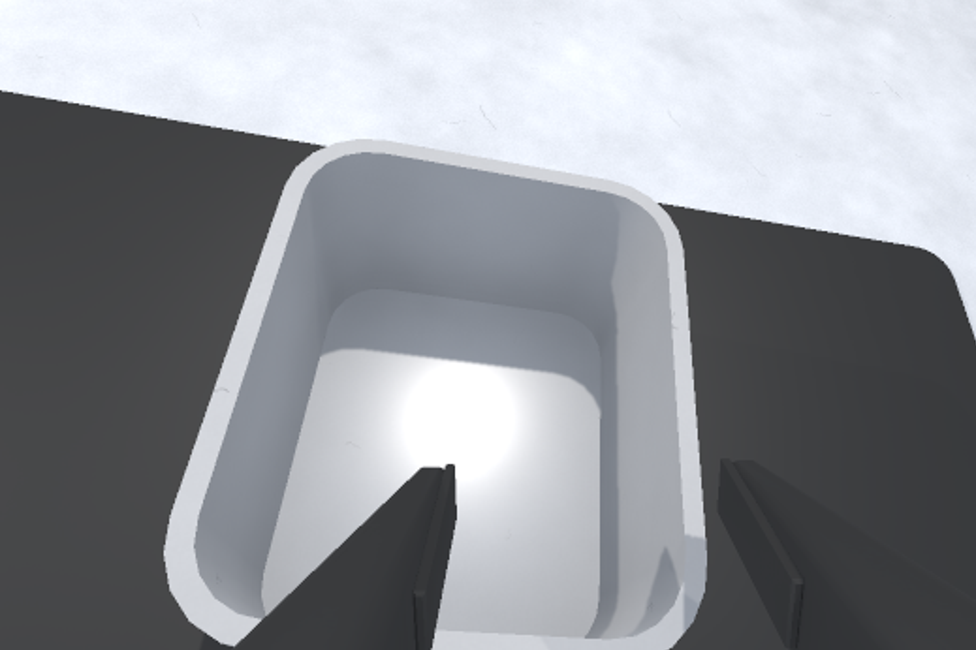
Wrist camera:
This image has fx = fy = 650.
**Question:** How far away is the bin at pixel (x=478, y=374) from the hand's fingertips? Round it.
**Answer:** 10 cm

**Question:** As seen by the hand camera, should the hand move up or down to line up on pixel (x=141, y=275)?
**Answer:** up

**Question:** How deep is pixel (x=911, y=72) relative to the fingertips, in the gripper's pointing direction? Round it.
**Answer:** 26 cm

**Question:** Can you tell how far pixel (x=141, y=275) is from the camera? Round it.
**Answer:** 20 cm

**Question:** How much should the hand move in the plane perpendicular to the gripper's axis to point right at pixel (x=911, y=72)? Round it.
**Answer:** right by 20 cm, up by 9 cm

